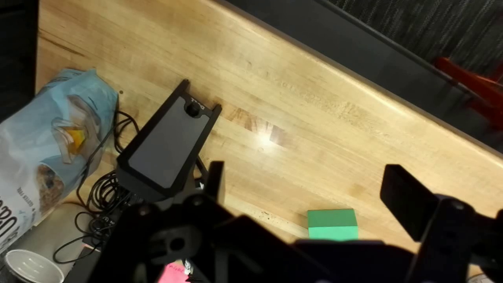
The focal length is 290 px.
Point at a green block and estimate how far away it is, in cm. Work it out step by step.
Position in the image: (332, 224)
Opposite edges: (308, 225), (357, 224)
Apparent span = sqrt((357 - 308)**2 + (225 - 224)**2) = 49 px
Real span ~ 7.4 cm
Depth = focal length * real span / apparent span = 290 * 7.4 / 49 = 43.8 cm
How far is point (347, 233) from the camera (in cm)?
45.3
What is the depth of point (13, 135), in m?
0.286
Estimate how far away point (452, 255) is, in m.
0.083
